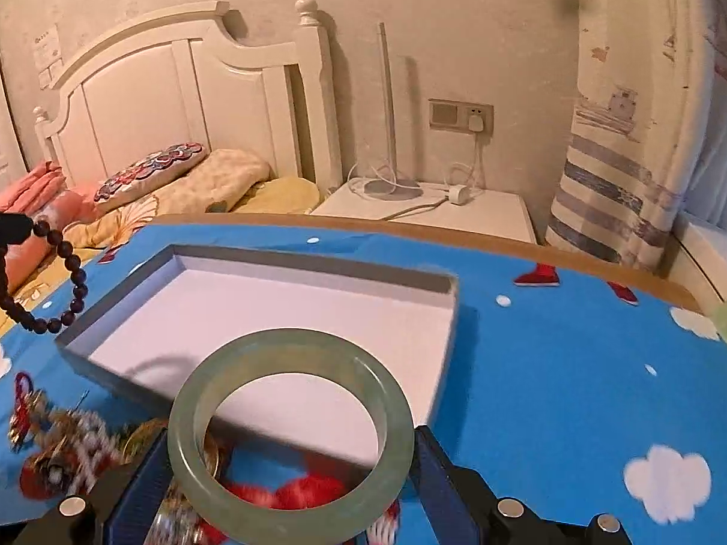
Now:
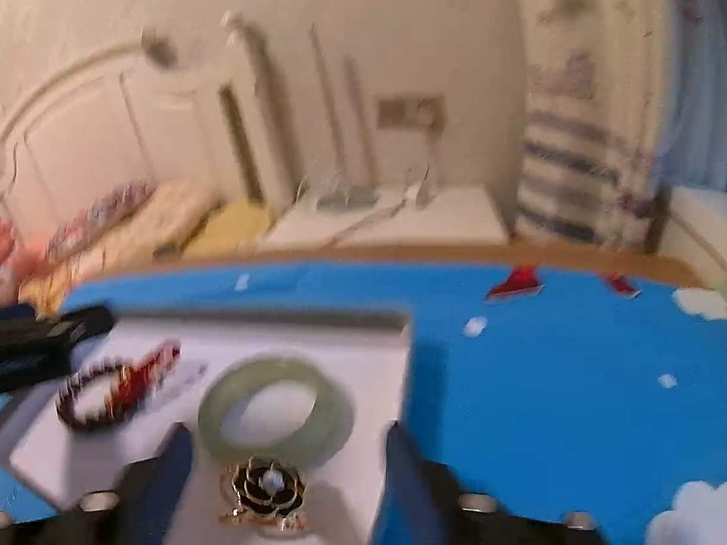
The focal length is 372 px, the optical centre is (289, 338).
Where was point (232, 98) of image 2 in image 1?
[295, 78]
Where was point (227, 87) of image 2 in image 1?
[293, 68]
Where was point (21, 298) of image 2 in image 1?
[65, 236]
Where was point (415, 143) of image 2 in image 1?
[463, 146]
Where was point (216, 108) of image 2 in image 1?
[279, 85]
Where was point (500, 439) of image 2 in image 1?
[517, 378]
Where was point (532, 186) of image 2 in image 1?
[565, 202]
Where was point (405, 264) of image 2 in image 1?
[451, 246]
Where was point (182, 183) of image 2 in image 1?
[236, 150]
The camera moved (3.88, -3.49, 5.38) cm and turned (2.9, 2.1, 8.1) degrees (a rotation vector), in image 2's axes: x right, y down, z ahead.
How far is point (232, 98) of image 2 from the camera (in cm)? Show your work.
Match in image 1: (295, 78)
Lens distortion: too large to triangulate
Depth by eye: about 85.2 cm
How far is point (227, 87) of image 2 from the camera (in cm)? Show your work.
Match in image 1: (293, 68)
Lens distortion: too large to triangulate
Depth by eye: about 82.1 cm
